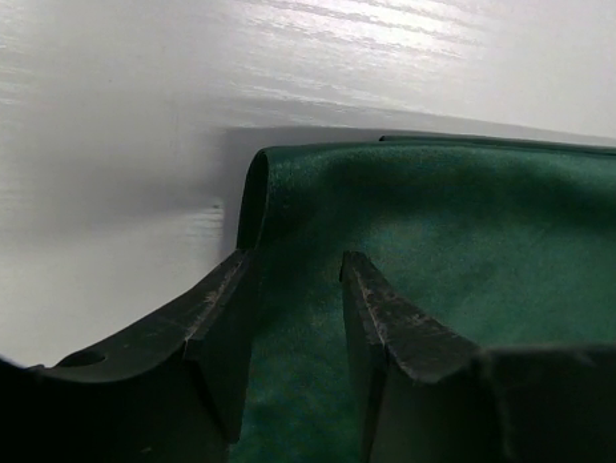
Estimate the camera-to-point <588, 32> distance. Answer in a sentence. In this image, the depth of point <588, 32> is roughly 19.1 cm.
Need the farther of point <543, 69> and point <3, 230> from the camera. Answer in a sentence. When point <543, 69> and point <3, 230> are compared by camera distance, the farther is point <543, 69>.
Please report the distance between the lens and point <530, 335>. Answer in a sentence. Point <530, 335> appears at a camera distance of 25.2 cm.
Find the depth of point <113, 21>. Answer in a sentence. The depth of point <113, 21> is 13.5 cm.
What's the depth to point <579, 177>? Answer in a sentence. From where the picture was taken, point <579, 177> is about 20.8 cm away.
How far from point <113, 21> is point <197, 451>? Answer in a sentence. The distance separating point <197, 451> and point <113, 21> is roughly 11.0 cm.
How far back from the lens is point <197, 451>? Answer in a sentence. Seen from the camera, point <197, 451> lies at a depth of 7.8 cm.
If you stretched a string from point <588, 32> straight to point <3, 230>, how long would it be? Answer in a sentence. The distance separating point <588, 32> and point <3, 230> is roughly 21.2 cm.
